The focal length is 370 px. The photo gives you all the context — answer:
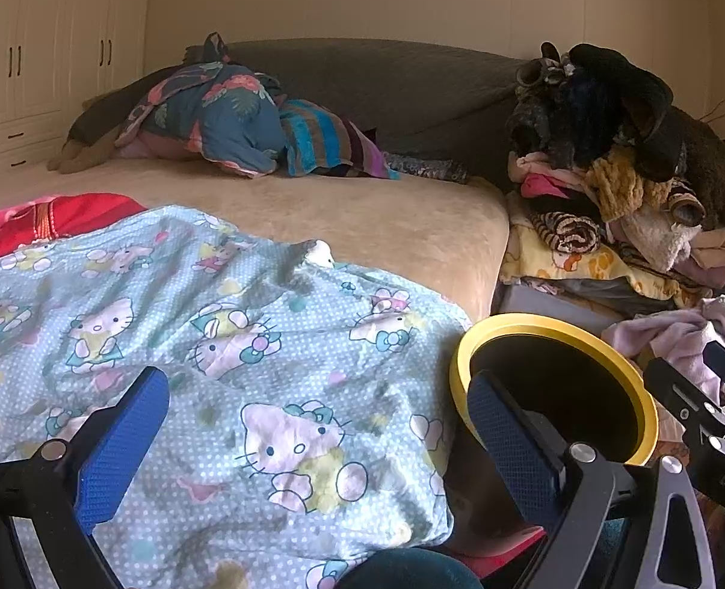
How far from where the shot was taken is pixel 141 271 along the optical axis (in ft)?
1.513

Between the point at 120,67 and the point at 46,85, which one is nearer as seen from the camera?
the point at 46,85

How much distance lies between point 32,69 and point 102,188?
189.8cm

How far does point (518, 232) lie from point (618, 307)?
41.8 cm

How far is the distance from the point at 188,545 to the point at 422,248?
2.106 feet

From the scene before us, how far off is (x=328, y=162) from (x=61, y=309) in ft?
3.189

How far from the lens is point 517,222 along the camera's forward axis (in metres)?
1.096

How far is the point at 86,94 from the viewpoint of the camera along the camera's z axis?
6.243ft

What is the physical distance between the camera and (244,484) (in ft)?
0.776

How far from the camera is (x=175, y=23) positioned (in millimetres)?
1998

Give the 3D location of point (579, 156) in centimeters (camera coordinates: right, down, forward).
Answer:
(64.3, -38.1, 88.6)

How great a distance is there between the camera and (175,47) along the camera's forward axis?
2.090m

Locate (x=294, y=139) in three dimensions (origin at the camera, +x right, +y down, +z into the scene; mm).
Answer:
(-220, -518, 1147)

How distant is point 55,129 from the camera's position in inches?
70.30

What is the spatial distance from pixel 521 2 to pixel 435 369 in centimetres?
190.0

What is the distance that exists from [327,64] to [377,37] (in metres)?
0.331

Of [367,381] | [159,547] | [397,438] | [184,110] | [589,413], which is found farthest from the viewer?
[184,110]

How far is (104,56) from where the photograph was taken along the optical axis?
6.203 ft

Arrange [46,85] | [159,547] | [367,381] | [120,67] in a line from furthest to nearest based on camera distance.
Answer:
[120,67], [46,85], [367,381], [159,547]

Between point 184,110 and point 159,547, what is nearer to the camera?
point 159,547

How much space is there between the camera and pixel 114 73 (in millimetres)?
2043

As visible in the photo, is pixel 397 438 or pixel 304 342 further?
pixel 304 342

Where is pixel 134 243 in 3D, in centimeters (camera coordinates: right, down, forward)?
(-38.0, -8.1, 53.1)
